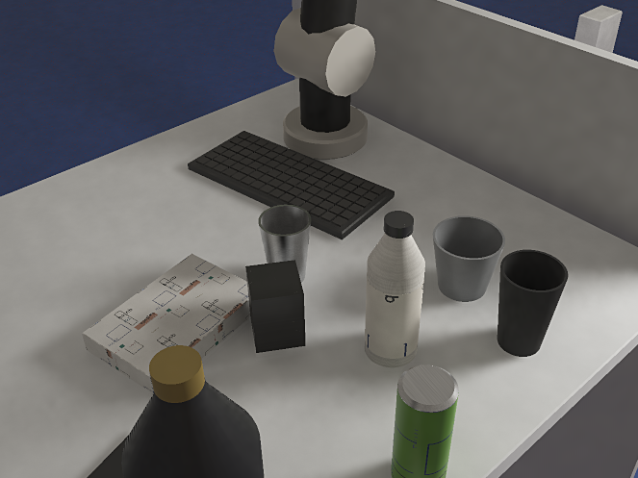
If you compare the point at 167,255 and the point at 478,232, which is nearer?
the point at 478,232

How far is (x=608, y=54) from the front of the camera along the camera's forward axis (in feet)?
3.13

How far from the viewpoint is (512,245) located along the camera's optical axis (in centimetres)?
100.4

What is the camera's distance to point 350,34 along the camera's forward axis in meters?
1.08

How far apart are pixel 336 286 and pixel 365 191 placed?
0.636ft

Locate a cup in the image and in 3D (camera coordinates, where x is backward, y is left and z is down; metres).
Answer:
(290, 243), at (-0.889, 0.035, 0.006)

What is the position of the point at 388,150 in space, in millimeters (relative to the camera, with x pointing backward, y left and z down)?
(-1204, -113, -145)

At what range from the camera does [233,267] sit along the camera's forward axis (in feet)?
3.20

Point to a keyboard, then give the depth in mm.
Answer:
(293, 182), 1104 mm

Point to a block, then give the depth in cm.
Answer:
(276,306), 81.5 cm

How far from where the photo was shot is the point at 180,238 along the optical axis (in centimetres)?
102.8

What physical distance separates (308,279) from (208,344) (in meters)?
0.17

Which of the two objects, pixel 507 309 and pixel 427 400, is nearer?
pixel 427 400

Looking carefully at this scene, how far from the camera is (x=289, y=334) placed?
84.5 cm

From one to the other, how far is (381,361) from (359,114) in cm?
52.6

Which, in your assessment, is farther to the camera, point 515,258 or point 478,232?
point 478,232

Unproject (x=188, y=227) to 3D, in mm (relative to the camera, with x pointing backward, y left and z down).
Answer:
(-1047, 185, -16)

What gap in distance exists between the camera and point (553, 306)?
0.79 metres

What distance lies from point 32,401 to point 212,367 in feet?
0.64

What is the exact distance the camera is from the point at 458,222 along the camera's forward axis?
3.042 ft
